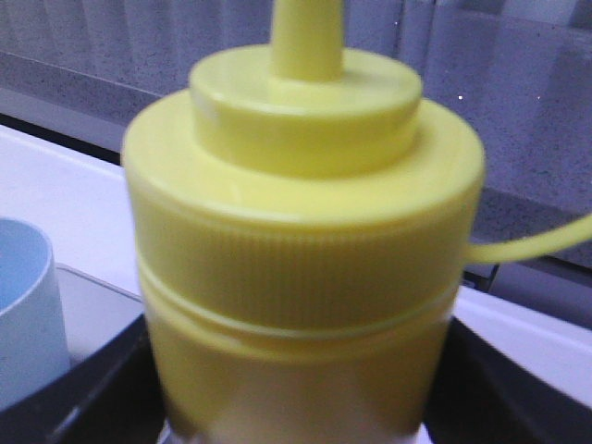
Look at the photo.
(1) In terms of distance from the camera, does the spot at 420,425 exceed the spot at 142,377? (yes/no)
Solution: No
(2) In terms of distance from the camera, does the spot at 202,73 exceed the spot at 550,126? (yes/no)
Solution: No
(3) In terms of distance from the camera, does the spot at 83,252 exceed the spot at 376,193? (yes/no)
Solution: Yes
